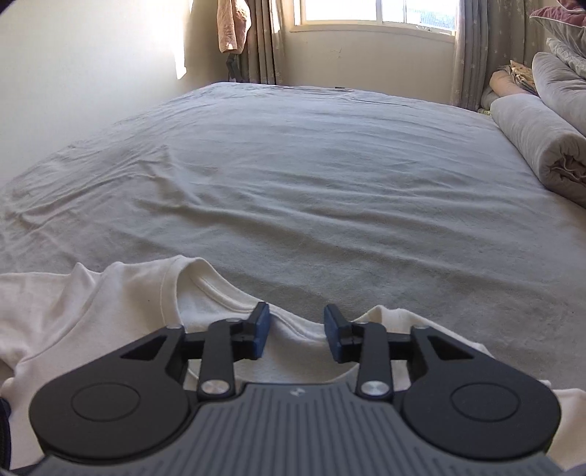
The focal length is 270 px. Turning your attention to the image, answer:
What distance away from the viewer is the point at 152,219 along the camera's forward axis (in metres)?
0.272

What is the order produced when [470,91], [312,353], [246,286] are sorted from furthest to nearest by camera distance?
[470,91] > [246,286] > [312,353]

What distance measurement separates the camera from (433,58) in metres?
1.528

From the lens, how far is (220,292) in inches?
7.34

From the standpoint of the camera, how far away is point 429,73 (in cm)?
161.1

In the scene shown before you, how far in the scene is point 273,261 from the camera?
218 millimetres

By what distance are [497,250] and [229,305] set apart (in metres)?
0.246

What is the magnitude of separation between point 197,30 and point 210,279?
242.9cm

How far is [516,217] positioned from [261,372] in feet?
1.101

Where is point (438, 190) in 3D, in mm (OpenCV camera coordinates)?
(179, -66, 306)

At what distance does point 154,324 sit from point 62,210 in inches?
12.95

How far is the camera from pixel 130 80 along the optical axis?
4.382 feet

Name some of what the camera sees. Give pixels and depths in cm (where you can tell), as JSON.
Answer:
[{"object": "pink garment", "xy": [232, 26], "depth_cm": 161.2}, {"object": "round collar", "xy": [219, 293], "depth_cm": 18.5}, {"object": "rolled grey quilt", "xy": [538, 143]}]

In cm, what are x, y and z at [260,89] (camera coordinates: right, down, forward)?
(-16.3, -71.2, 110.9)

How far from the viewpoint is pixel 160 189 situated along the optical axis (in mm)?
327

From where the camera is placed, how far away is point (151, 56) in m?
1.402

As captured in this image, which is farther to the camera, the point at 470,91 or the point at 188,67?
the point at 188,67

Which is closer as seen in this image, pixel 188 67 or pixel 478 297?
pixel 478 297
